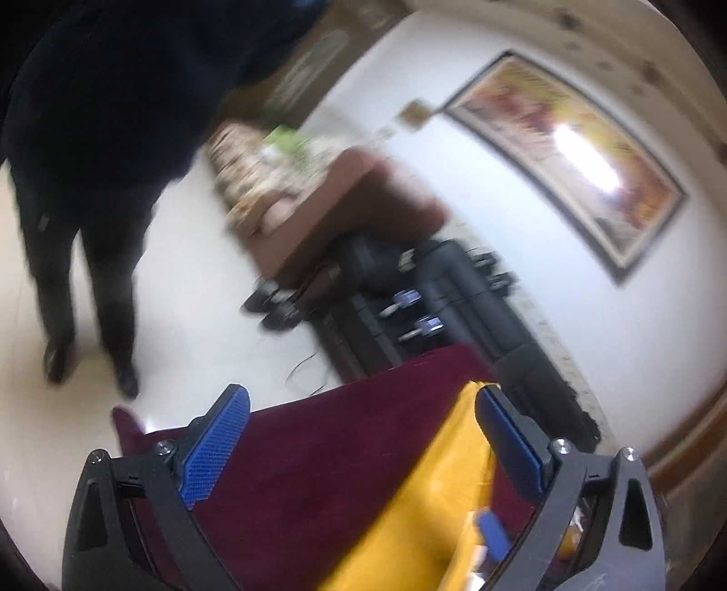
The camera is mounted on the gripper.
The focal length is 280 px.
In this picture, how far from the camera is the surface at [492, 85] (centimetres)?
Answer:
109.1
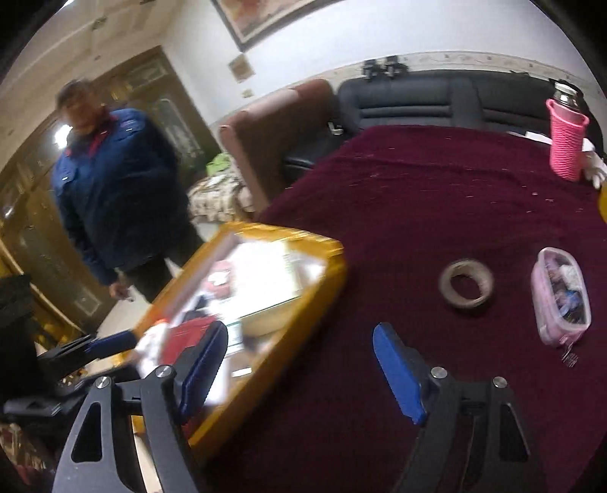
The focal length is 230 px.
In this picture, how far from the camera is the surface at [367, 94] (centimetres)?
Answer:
119.3
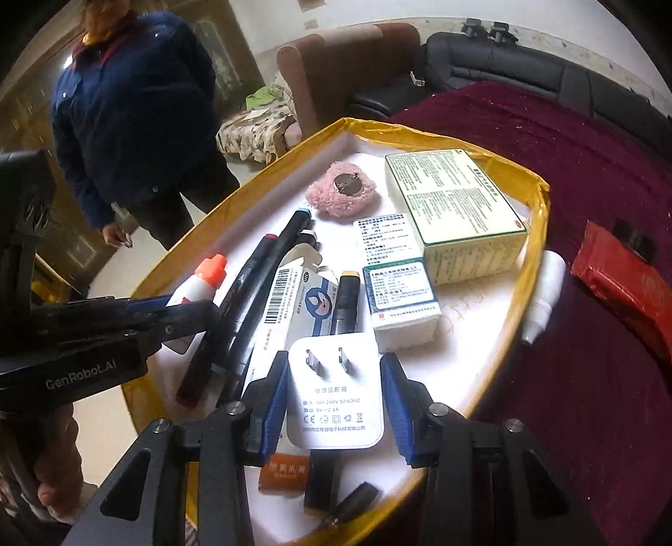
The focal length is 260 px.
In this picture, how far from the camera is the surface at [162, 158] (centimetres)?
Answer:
51.6
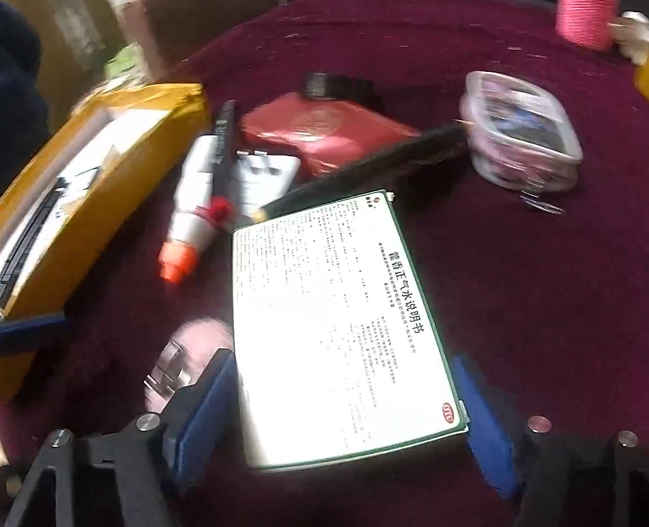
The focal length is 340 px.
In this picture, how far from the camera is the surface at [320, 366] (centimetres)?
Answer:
10.5
